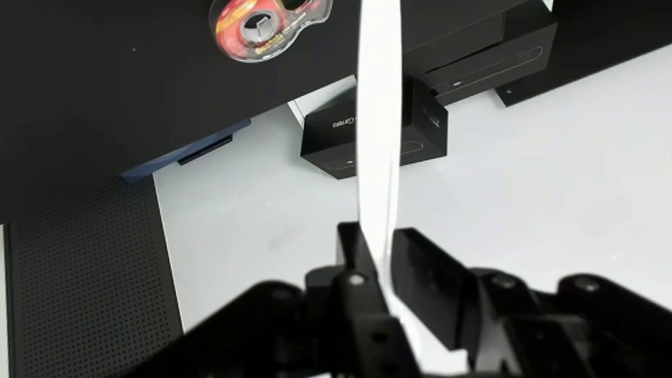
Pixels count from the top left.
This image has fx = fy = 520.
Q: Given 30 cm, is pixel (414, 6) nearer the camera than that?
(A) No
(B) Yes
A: (A) No
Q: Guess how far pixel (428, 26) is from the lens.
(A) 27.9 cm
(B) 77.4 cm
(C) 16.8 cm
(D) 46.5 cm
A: (D) 46.5 cm
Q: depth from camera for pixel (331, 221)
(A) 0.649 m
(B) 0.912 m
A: (B) 0.912 m
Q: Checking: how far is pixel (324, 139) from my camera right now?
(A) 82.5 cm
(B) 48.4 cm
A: (A) 82.5 cm
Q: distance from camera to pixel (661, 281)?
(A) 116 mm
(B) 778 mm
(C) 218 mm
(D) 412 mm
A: (B) 778 mm
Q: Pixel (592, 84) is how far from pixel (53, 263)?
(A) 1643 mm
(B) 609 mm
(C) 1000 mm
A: (C) 1000 mm
